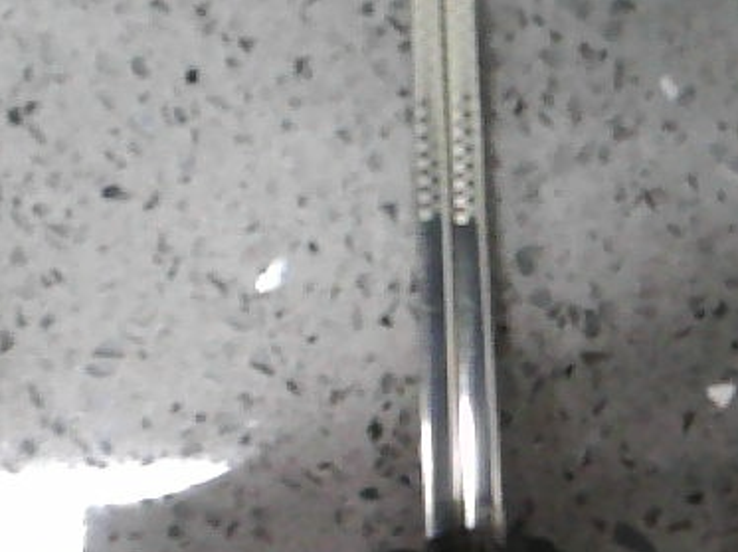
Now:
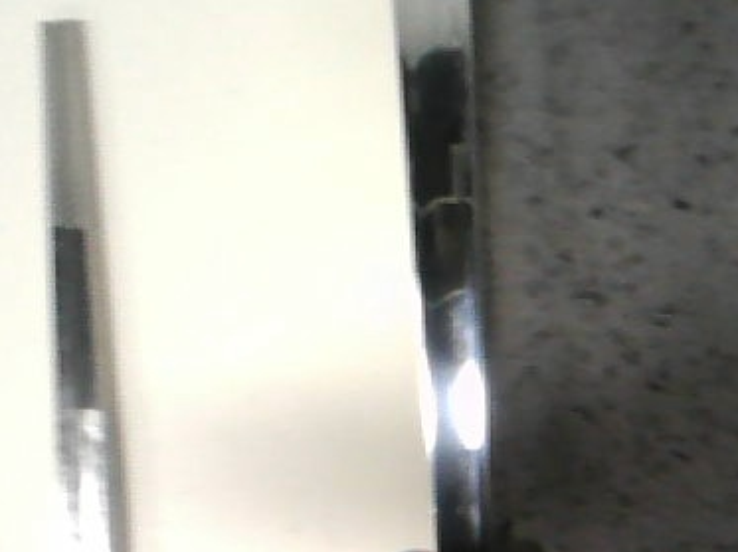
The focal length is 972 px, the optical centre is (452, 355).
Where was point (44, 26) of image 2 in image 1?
out of view
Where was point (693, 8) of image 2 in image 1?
out of view
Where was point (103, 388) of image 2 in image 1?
out of view
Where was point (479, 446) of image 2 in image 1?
moved
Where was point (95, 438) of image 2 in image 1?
out of view
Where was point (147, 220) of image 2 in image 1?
out of view
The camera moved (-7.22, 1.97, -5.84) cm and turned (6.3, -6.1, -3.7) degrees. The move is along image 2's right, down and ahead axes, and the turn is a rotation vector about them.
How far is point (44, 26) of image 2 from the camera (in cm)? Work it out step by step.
In image 1: out of view, so can't triangulate
Depth by eye ≈ 19.5 cm
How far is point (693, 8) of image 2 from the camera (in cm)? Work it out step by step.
In image 1: out of view, so can't triangulate
Depth by eye ≈ 18.4 cm
